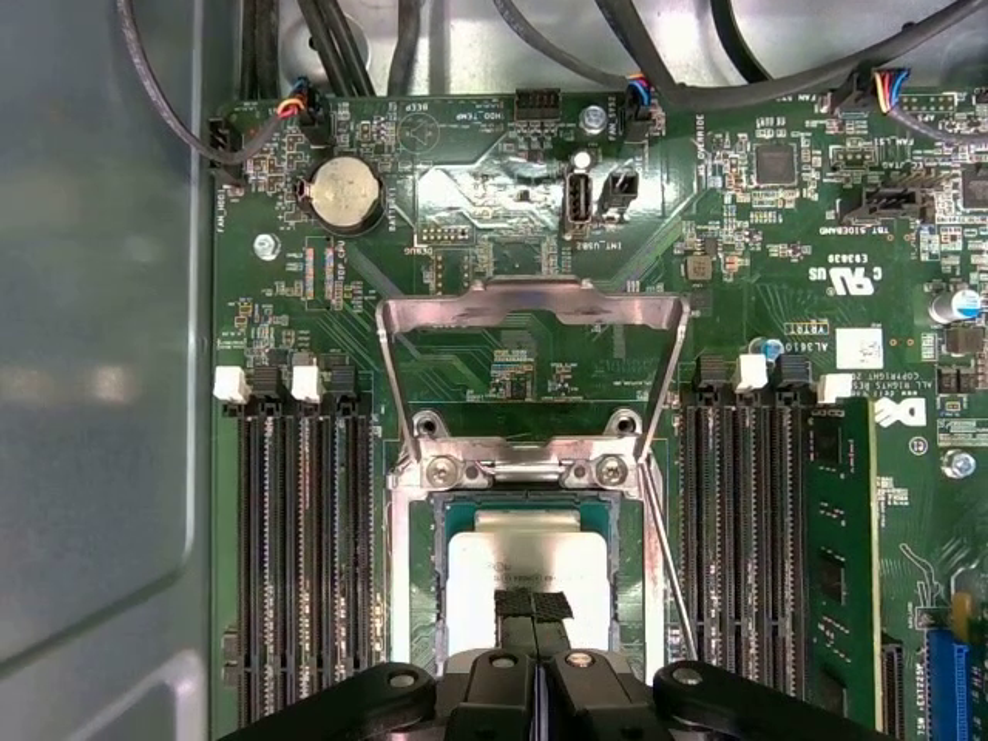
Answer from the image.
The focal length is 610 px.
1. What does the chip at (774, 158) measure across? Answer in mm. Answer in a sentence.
Measured across, the chip at (774, 158) comes to 11mm.
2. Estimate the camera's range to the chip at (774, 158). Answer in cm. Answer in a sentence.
The chip at (774, 158) lies at roughly 17.3cm from the camera.
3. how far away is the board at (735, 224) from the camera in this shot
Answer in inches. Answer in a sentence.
The camera sees the board at (735, 224) at a depth of 6.8in.
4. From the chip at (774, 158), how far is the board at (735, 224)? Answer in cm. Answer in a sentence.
The chip at (774, 158) and the board at (735, 224) are 2.2cm apart.
